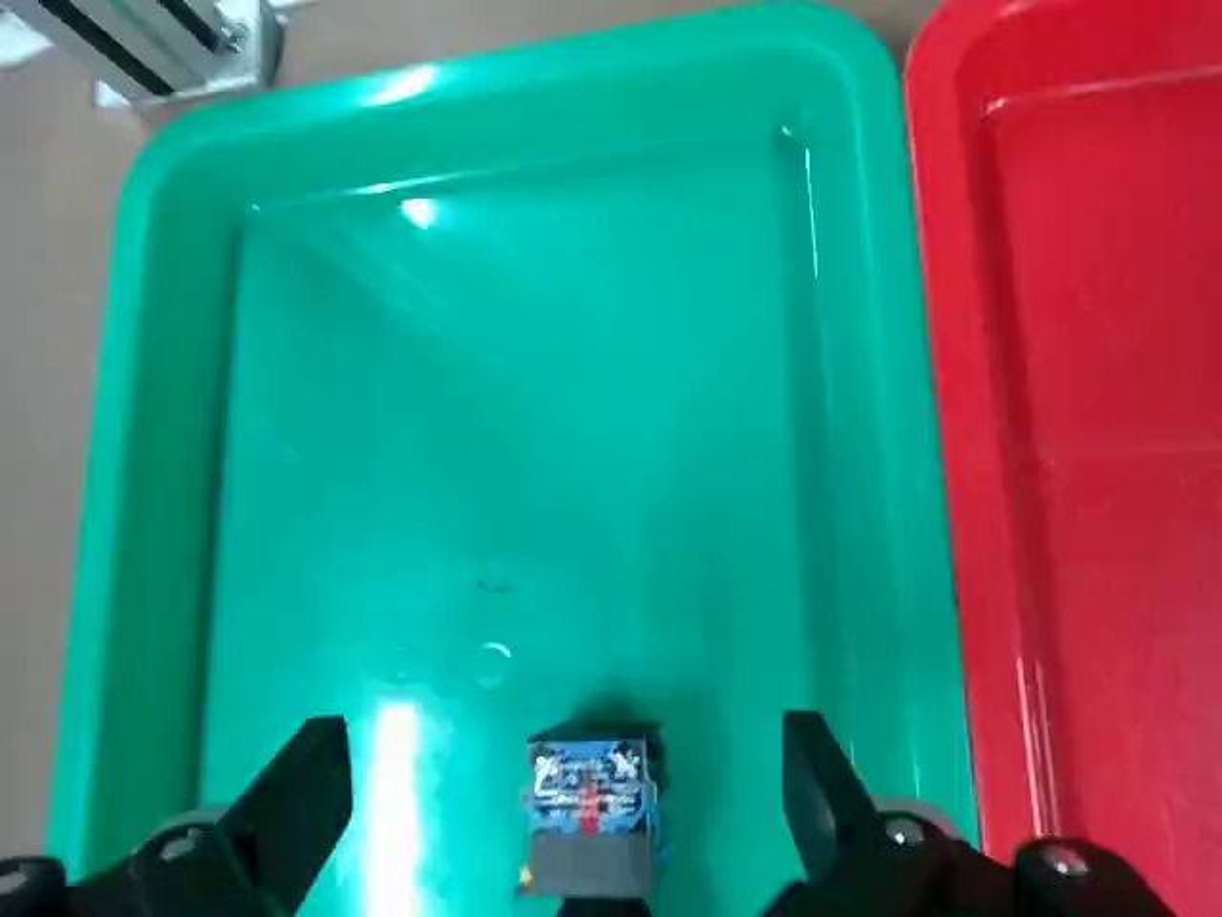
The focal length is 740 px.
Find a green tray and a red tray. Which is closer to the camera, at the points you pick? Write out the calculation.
Green tray: pixel (230, 495), depth ≈ 26.2 cm
Red tray: pixel (1089, 383), depth ≈ 20.9 cm
Compare the depths: 20.9 < 26.2
Closer: red tray
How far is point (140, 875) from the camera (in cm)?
9.1
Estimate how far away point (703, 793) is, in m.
0.212
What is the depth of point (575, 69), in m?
0.231
